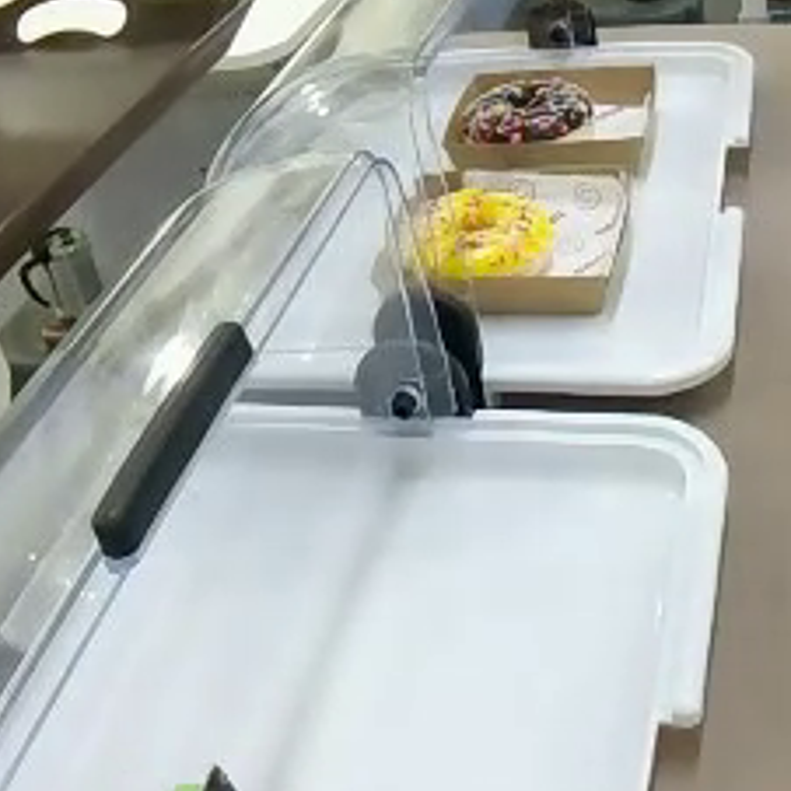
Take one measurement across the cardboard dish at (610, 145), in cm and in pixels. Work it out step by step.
Physical size ≈ 14.9 cm
Opposite edges: (449, 119), (652, 119)
Apparent size = 652 − 449 = 203 px
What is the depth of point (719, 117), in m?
0.888
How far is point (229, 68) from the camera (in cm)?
122.2
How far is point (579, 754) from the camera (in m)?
0.478
